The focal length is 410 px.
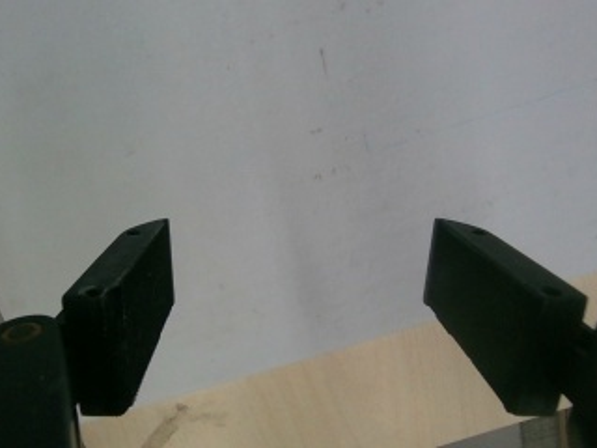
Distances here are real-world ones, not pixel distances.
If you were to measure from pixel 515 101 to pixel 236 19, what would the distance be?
0.175 meters

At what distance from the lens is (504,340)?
79 millimetres

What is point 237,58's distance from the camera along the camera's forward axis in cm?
22.7

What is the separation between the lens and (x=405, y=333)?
0.991 feet

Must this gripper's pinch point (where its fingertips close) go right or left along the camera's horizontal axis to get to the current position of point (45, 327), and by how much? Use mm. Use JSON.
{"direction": "left", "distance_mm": 40}

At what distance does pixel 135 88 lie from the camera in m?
0.222

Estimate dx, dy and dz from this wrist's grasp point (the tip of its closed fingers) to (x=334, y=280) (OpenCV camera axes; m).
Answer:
(0.024, 0.030, 0.154)

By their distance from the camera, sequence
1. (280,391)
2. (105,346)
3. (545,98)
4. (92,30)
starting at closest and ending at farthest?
(105,346)
(92,30)
(545,98)
(280,391)

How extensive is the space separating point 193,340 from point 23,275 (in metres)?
0.113

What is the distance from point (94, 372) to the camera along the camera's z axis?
67mm

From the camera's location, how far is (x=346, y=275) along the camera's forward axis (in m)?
0.267

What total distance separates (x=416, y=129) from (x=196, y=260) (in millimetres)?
157

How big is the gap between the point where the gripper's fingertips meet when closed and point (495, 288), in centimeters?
5.0

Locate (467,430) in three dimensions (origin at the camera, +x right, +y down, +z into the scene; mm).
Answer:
(133, 163, 332)

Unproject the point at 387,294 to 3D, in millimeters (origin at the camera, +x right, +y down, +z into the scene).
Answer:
(58, 46, 274)

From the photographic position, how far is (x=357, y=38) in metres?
0.235

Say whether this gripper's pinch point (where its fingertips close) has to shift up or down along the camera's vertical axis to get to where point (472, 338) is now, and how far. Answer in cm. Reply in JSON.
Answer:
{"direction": "down", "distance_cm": 1.8}

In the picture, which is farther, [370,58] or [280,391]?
[280,391]

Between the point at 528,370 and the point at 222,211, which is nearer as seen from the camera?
the point at 528,370

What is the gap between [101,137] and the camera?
0.737 feet

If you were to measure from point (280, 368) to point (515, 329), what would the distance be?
0.786 feet

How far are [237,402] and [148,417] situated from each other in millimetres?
65

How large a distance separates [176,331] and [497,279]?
220 mm

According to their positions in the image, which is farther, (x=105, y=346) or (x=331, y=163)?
(x=331, y=163)

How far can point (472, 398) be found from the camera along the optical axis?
1.066 ft

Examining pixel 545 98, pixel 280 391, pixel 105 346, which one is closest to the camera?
pixel 105 346

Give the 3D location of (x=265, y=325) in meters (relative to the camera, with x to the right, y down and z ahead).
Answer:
(-0.022, 0.067, 0.266)
